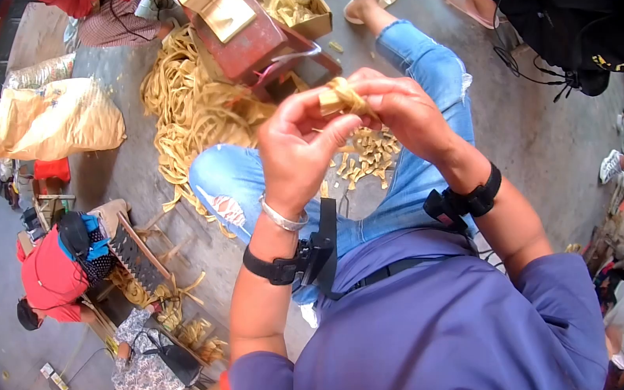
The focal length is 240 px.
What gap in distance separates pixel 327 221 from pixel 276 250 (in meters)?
0.207

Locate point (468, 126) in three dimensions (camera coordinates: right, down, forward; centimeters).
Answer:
(28.9, -12.8, 36.5)

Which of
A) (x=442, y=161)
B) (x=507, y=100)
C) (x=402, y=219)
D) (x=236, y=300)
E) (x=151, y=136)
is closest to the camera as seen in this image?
(x=442, y=161)

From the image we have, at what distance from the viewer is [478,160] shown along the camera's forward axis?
215mm

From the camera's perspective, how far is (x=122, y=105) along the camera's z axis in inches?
35.92

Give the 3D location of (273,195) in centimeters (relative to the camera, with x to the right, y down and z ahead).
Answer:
(-3.6, 0.0, 22.5)

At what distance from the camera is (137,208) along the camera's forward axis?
1.084m

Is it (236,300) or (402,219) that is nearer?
(236,300)

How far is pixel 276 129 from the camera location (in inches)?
8.07

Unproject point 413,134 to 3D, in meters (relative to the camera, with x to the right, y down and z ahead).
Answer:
(0.096, -0.057, 0.210)

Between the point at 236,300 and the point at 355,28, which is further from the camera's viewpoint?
the point at 355,28

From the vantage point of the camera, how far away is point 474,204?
0.764ft

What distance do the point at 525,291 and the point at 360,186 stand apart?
669 millimetres

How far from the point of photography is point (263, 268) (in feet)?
0.836

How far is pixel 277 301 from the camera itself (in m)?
0.270

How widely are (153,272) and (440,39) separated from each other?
1333mm

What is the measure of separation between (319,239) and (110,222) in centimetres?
122.0

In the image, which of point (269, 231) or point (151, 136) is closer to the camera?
point (269, 231)

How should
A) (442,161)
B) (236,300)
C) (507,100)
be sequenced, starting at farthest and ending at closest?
(507,100) > (236,300) > (442,161)

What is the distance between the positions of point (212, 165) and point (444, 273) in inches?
14.14

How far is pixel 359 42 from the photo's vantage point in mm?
674

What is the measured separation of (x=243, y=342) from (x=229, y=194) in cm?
22.3

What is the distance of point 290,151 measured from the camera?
207 millimetres
